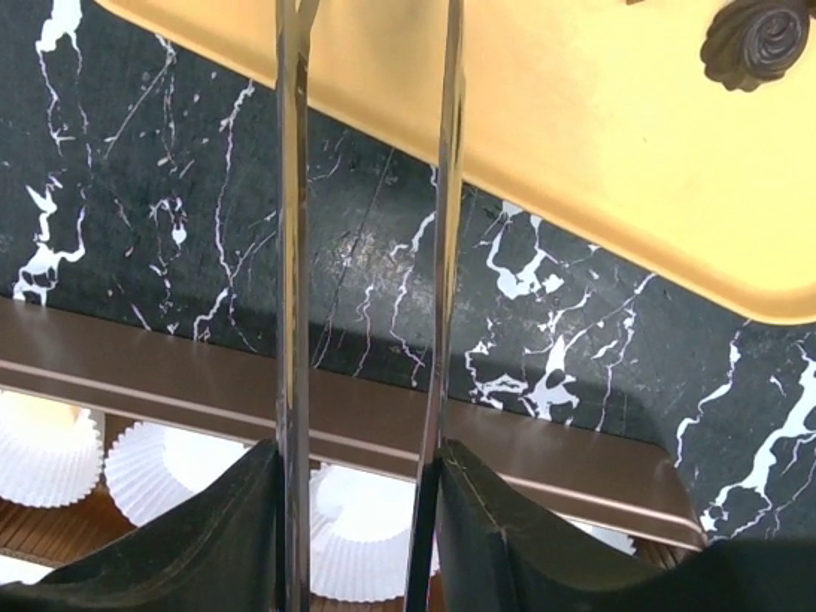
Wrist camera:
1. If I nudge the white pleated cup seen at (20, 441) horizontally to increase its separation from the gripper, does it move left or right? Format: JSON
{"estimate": "left"}
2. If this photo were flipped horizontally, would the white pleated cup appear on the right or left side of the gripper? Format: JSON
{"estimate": "right"}
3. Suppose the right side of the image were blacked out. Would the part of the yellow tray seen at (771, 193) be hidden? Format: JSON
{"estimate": "yes"}
